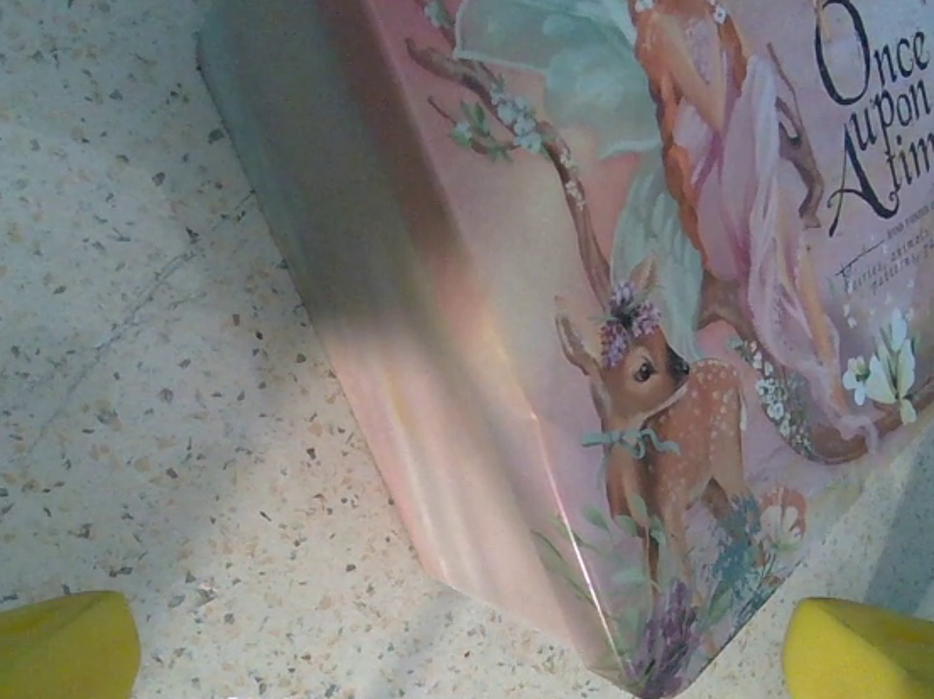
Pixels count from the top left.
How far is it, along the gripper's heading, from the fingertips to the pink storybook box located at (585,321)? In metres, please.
Approximately 0.046 m.

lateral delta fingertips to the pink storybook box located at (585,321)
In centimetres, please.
About 2.3 cm right.

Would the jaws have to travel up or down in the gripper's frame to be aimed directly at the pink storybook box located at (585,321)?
It's up.

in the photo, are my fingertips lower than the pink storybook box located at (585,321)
Yes.

